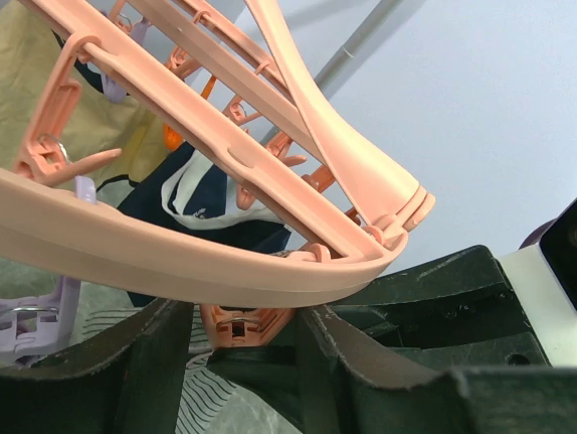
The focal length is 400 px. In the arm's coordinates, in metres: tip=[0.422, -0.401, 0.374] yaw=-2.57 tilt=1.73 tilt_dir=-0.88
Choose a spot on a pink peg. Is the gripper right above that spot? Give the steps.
Pink peg: at (240, 322)
Going straight down, the gripper lands at: (242, 291)
Error right in the image ~ 0.006 m
Error up in the image ~ -0.007 m
Image right, in the arm's axes = (cos(yaw), sin(yaw)) = (cos(-2.57), sin(-2.57)) = (-0.841, -0.541)
Image up, in the arm's axes = (-sin(yaw), cos(yaw)) = (0.541, -0.841)
Move = error right * image right + error up * image up = 0.006 * (-0.841, -0.541) + (-0.007) * (0.541, -0.841) = (-0.009, 0.003) m
Target = tip + move = (0.422, -0.401) + (-0.009, 0.003) = (0.413, -0.398) m
Length of the move = sqrt((-0.009)**2 + 0.003**2) = 0.009 m
Lined up (within 0.02 m)? 0.009 < 0.02, so yes
